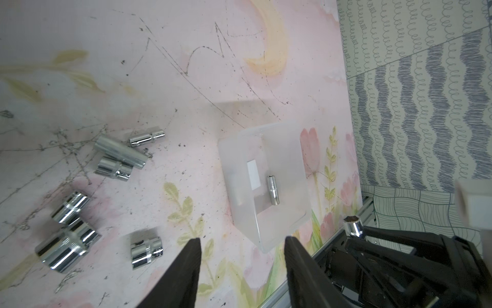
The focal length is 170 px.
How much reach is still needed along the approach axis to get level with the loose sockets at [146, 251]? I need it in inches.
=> Approximately 2.1 in
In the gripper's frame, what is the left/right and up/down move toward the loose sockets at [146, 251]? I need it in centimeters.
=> Left: 10.0 cm and down: 8.3 cm
